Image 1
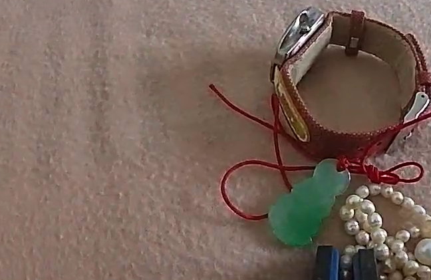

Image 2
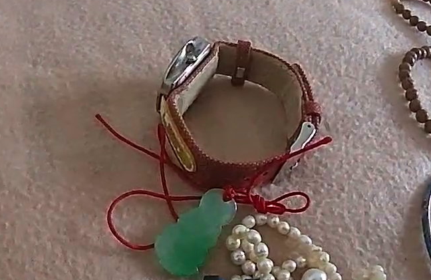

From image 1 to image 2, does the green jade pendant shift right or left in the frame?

left

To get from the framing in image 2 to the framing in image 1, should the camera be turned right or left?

left

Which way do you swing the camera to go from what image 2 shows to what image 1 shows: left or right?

left

